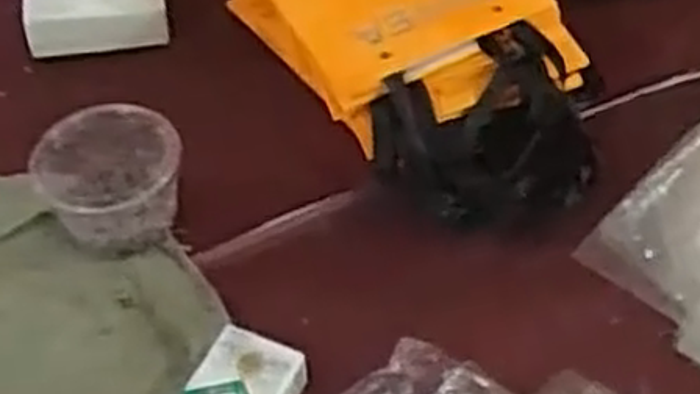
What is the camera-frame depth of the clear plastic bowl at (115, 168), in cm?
92.2
